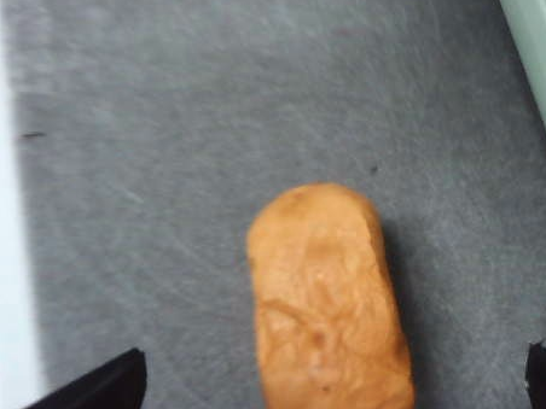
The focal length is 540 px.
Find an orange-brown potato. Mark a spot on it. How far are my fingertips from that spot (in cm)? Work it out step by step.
Where the fingertips would meet: pixel (341, 364), depth ≈ 12.3 cm
Orange-brown potato: pixel (334, 362), depth ≈ 17.0 cm
Forward = object depth - fingertip depth = 17.0 - 12.3 = 4.7 cm
Right of the fingertips ≈ -0.2 cm
Down from the fingertips ≈ 1.1 cm
Distance = sqrt(forward^2 + right^2 + down^2) = sqrt(4.7^2 + (-0.2)^2 + 1.1^2) = 4.8 cm
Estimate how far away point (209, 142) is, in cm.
23.2
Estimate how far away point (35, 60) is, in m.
0.239
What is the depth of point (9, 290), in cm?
21.3
